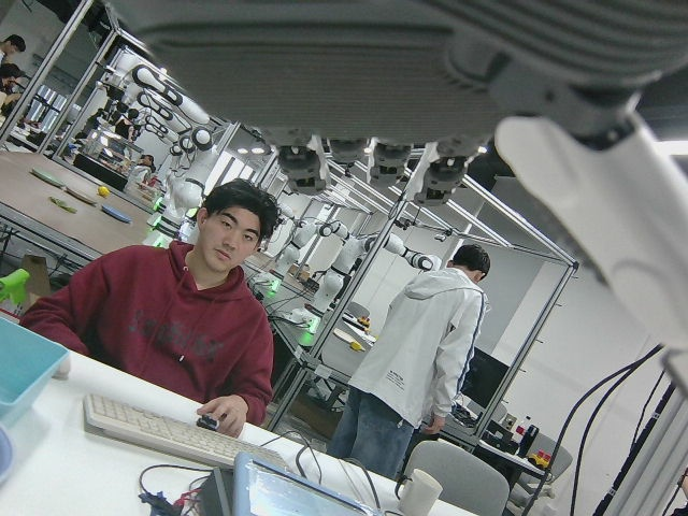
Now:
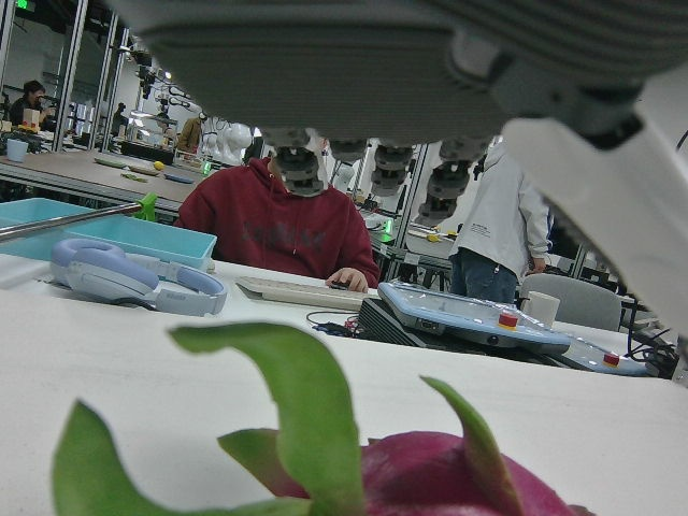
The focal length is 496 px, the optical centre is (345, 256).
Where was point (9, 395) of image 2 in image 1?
out of view
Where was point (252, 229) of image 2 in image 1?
[143, 321]
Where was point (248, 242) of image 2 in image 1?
[134, 335]
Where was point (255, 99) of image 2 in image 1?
on the gripper
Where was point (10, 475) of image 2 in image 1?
out of view
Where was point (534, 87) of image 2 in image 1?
on the gripper
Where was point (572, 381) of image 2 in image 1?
out of view
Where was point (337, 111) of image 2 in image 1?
on the gripper
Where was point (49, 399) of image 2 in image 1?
out of view
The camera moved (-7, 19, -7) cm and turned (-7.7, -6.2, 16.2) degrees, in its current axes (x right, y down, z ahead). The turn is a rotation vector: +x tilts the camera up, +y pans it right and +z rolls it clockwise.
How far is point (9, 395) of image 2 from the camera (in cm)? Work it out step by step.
Match in image 1: out of view, so can't triangulate
Depth by eye ~ 31.5 cm
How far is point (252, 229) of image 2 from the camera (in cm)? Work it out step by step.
Match in image 1: (143, 321)
Lens distortion: small
Corrected for the turn = (143, 321) rotated by (7.7, 6.2, -16.2) degrees = (220, 297)
Disparity in y = 297 - 229 = 68 px
Pixels from centre = 297 - 256 = 41 px
Depth = (focal length * move down - pixels from centre * move ahead) / disparity = (496 * 19 - 41 * (-7)) / 68 = (9424 - (-287)) / 68 = 9711 / 68 = 142.8 cm
